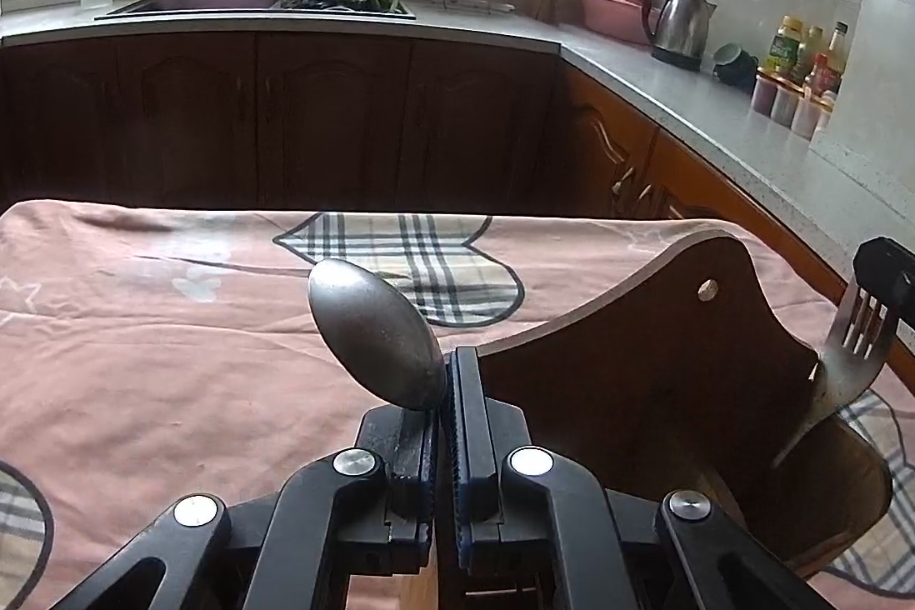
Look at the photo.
[request] Would rotating the camera to the right push the kettle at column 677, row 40 further from the centre of view?
[reply] no
[request] Which way should the kettle slide to get farther from the centre of the photo, left or right?
[reply] right
